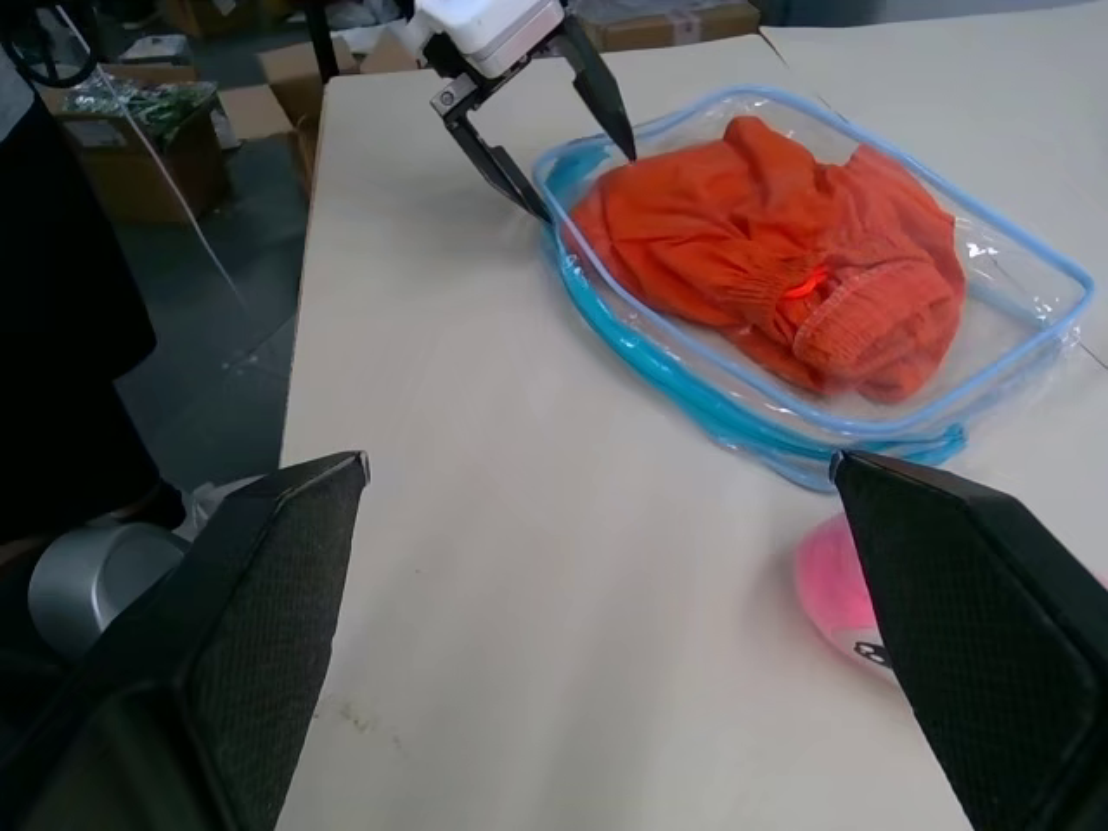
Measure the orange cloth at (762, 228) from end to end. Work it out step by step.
Physical size ~ 18.4 cm
Opposite edges: (638, 161), (954, 331)
Apparent size = sqrt((954 - 638)**2 + (331 - 161)**2) = 359 px
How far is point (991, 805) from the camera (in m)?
0.066
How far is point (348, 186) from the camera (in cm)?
48.6
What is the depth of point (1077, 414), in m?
0.295
